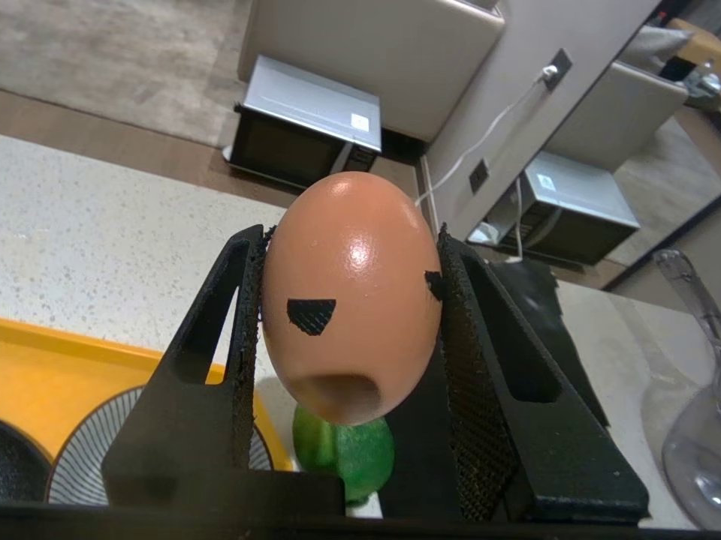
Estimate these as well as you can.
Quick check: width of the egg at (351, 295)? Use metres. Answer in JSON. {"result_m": 0.037}
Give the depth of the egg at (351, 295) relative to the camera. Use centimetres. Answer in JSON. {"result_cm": 9.2}
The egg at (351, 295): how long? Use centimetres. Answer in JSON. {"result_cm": 5.6}
